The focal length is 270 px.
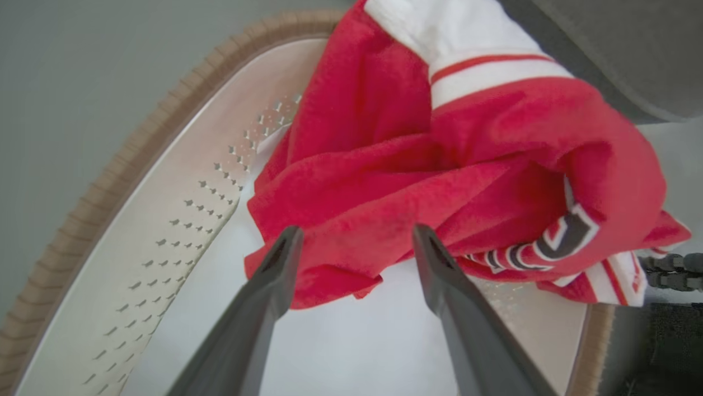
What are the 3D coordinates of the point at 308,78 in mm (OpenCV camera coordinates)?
(-25, -72, 165)

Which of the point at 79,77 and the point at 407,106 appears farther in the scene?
the point at 79,77

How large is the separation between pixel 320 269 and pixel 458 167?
3.09 inches

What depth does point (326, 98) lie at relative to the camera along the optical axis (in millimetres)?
140

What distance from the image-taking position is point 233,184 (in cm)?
19.3

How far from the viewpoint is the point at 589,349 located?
0.416ft

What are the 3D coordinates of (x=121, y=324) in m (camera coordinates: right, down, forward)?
(-0.130, 0.071, 0.144)

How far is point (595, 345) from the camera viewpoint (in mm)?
126

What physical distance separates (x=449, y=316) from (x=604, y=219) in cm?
6.3

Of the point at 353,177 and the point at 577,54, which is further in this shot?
the point at 577,54

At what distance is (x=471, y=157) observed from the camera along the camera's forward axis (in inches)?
4.28

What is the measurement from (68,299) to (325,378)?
147 millimetres

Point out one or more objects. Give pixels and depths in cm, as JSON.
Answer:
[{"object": "red cloth", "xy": [418, 166], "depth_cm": 12.8}]

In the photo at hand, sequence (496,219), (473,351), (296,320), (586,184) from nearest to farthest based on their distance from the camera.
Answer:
(473,351), (586,184), (496,219), (296,320)

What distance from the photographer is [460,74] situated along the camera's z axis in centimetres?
10.9

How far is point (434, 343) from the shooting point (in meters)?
0.19

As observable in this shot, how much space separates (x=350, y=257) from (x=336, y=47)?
98mm

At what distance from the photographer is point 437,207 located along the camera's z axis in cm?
11.1
